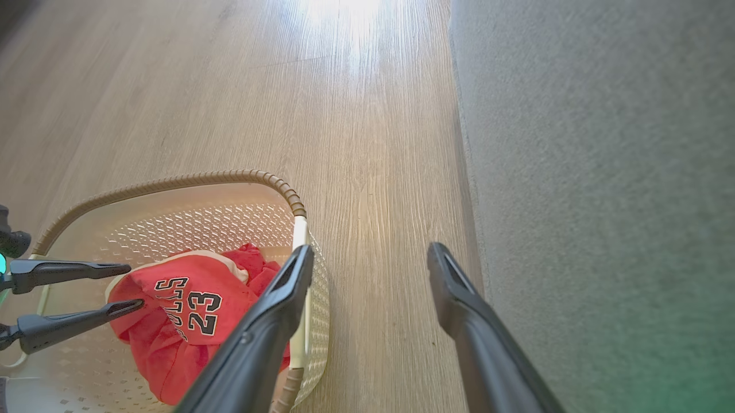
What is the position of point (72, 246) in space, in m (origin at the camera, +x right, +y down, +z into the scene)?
(-0.300, 0.041, 0.280)

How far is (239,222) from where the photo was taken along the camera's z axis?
0.310 meters

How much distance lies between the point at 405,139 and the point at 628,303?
1.280ft

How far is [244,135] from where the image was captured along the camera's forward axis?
500 millimetres

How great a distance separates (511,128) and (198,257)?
309mm

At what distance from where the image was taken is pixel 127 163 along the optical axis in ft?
1.715

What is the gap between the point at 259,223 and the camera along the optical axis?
0.309m

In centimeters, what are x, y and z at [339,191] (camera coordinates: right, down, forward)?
(-4.1, -2.2, 42.6)

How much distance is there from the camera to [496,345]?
66 mm

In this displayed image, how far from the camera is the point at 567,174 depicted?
12.0 centimetres

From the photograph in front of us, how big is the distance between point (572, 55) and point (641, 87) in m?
0.041

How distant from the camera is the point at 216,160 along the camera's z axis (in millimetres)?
486

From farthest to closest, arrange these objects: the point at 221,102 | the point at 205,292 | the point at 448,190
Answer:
the point at 221,102, the point at 448,190, the point at 205,292

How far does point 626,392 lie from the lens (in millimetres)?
87

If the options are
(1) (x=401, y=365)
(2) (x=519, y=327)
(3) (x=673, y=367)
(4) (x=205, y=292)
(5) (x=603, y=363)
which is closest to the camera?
(3) (x=673, y=367)

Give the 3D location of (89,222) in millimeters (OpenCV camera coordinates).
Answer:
(-278, 16, 278)

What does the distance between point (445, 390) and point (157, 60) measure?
868 mm

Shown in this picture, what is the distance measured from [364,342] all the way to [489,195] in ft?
0.741

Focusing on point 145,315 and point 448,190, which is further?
point 448,190

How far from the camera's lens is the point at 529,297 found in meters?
0.156

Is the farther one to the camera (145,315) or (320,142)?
(320,142)

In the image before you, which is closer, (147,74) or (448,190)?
(448,190)

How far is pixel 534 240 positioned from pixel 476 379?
10.9 cm
